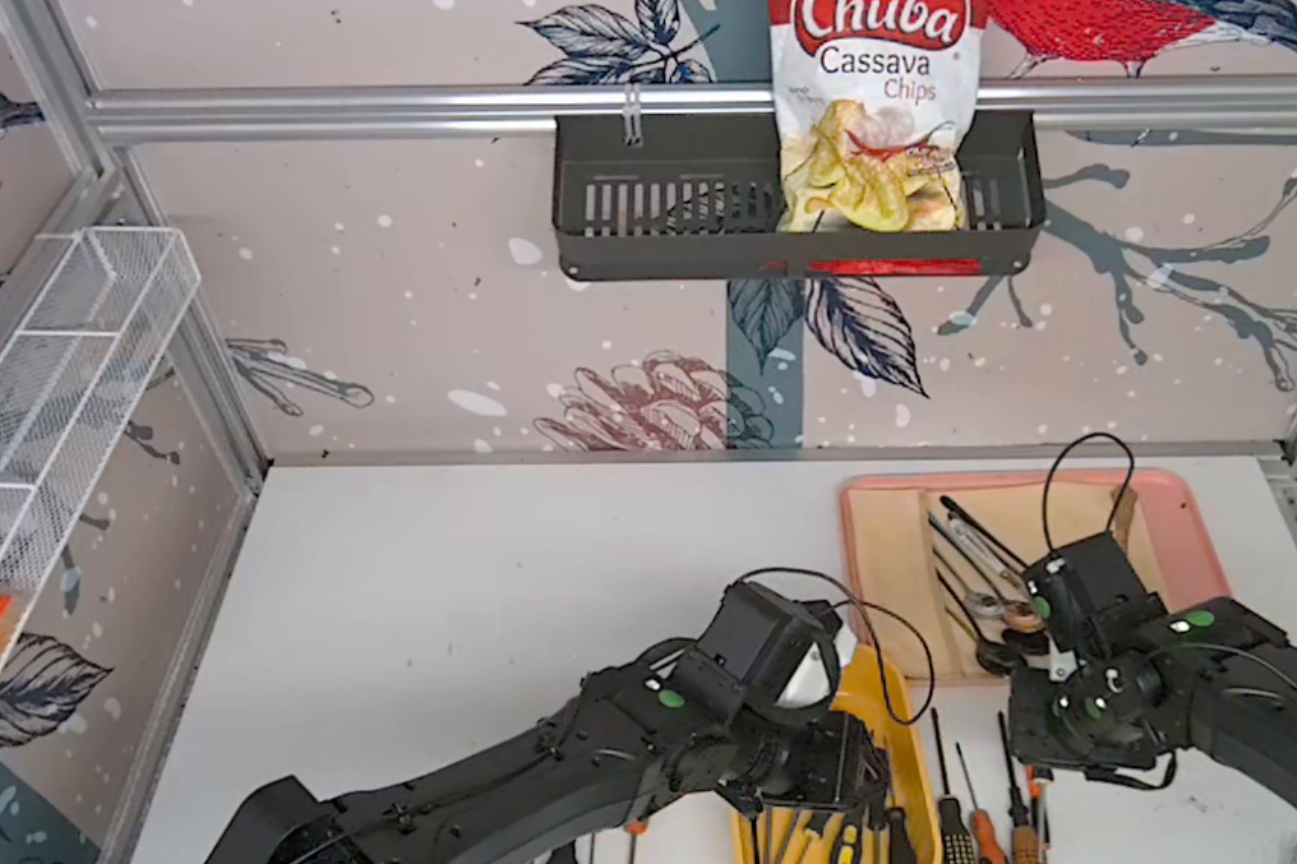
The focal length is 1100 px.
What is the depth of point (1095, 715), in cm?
70.0
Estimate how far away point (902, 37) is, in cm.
83.5
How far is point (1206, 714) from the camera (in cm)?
59.1
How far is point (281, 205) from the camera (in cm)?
103.9
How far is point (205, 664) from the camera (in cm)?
107.8
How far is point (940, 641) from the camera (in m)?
1.07
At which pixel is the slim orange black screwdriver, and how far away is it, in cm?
(990, 860), 90.9 cm
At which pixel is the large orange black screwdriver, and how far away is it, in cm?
(637, 826), 94.3 cm
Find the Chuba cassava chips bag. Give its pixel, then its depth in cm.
(878, 32), 83.2 cm
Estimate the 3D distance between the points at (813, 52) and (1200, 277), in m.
0.53
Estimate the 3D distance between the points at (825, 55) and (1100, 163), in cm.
34.3
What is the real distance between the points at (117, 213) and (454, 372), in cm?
34.6
